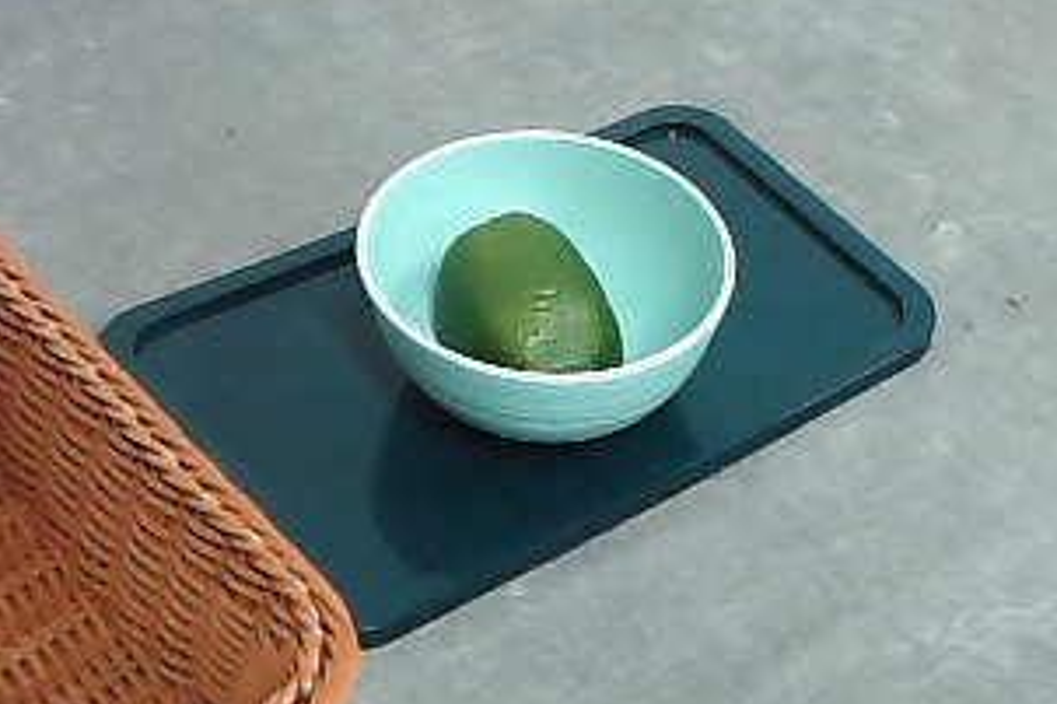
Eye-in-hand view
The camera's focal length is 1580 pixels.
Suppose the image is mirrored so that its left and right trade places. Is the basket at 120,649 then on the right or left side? right
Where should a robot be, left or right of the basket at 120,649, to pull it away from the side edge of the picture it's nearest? right
